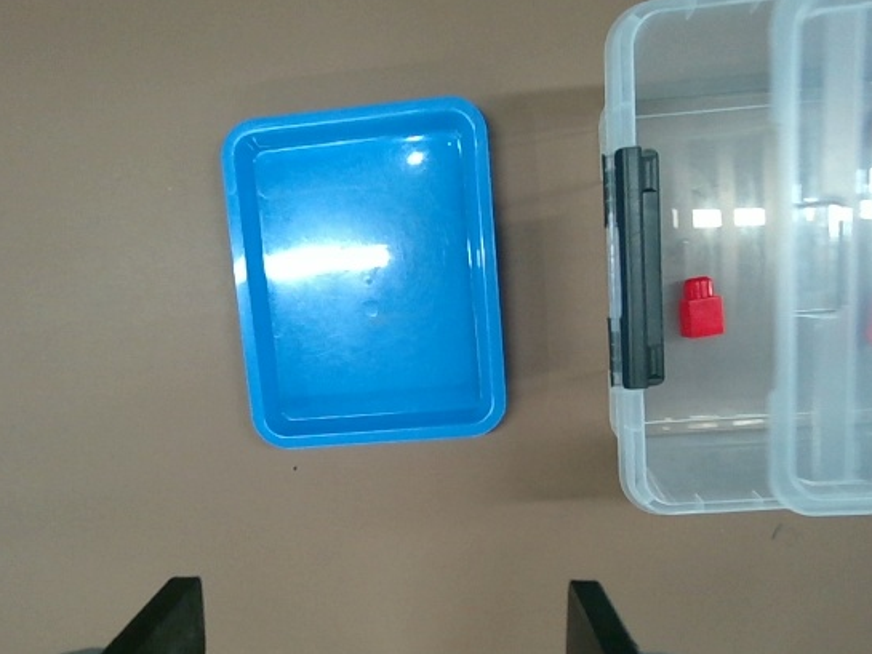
the box at [628, 456] L-R distance from jaws:
Right by 0.169 m.
